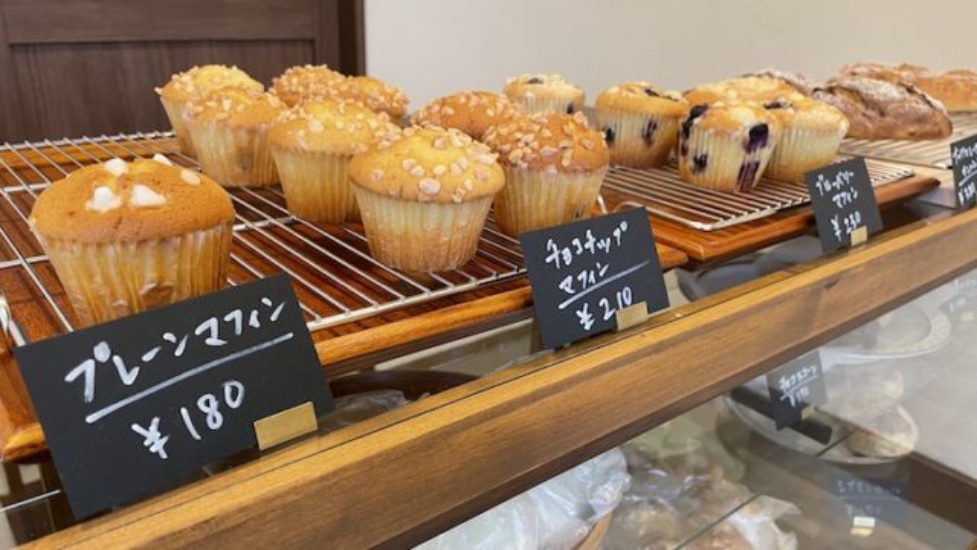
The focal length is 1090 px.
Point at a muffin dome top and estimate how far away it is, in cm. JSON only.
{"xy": [130, 203], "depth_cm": 42.3}
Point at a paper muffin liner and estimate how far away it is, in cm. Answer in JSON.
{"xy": [139, 272], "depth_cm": 42.8}
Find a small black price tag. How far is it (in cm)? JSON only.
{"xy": [170, 388], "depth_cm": 34.9}
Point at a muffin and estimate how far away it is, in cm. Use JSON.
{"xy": [135, 236], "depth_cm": 41.9}
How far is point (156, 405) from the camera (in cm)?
34.7
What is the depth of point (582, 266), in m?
0.448
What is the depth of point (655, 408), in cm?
47.1
